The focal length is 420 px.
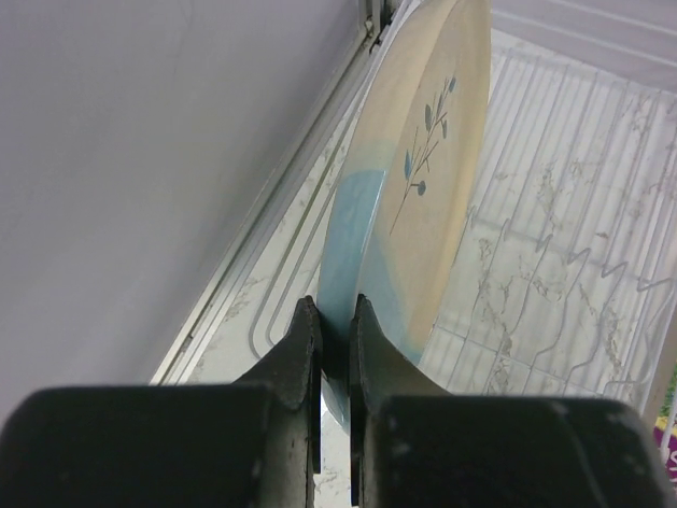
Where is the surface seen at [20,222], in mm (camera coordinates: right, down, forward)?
(-177, -18, 235)

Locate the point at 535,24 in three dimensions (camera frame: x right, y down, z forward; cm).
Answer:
(20.5, -23.9, 43.1)

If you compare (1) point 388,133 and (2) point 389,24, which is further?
(2) point 389,24

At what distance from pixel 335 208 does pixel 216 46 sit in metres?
0.249

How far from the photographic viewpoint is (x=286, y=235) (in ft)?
1.435

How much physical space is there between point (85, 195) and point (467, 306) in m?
0.326

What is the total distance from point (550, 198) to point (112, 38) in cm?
38.9

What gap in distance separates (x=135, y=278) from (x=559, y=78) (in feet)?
1.524

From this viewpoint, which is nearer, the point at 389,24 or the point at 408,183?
the point at 408,183

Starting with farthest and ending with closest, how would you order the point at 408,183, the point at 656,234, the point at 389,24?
the point at 389,24 > the point at 656,234 > the point at 408,183

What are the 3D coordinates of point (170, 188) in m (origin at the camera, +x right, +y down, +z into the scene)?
(-0.134, -0.052, 0.339)

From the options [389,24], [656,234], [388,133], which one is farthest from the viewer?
[389,24]

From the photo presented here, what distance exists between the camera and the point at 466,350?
39.3 cm

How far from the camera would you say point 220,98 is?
1.114ft

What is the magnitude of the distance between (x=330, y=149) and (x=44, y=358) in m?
0.316

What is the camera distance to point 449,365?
39.1 cm

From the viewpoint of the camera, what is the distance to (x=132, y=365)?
41.0 cm

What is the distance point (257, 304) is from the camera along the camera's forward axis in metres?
0.424

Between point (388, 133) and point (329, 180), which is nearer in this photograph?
point (388, 133)

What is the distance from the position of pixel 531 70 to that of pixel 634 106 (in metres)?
0.110

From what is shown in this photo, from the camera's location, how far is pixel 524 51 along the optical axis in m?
0.454

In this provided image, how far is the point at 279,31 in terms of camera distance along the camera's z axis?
367 mm

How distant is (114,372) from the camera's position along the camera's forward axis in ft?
1.273
